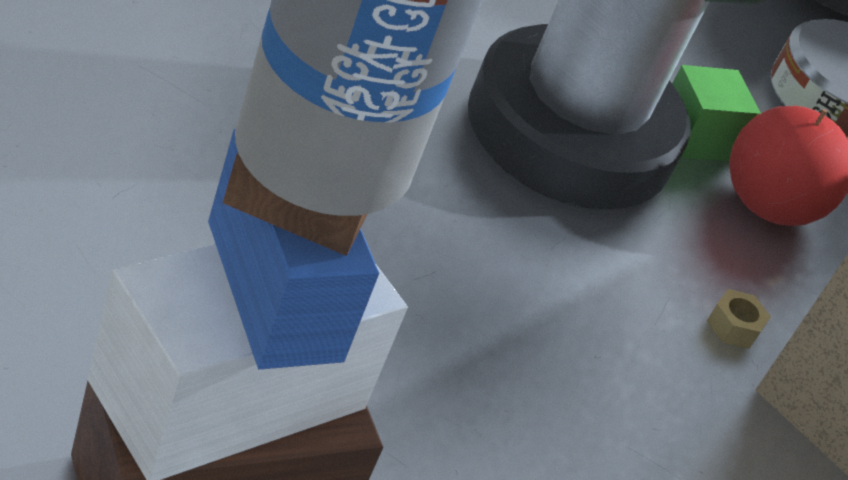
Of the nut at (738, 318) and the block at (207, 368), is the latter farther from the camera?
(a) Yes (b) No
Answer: (b) No
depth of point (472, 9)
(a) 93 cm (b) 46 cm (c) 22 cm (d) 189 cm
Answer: (b) 46 cm
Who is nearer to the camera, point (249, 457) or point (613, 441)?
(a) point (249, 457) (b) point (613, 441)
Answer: (a) point (249, 457)
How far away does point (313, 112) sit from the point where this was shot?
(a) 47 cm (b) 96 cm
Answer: (a) 47 cm
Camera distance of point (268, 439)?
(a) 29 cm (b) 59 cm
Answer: (b) 59 cm
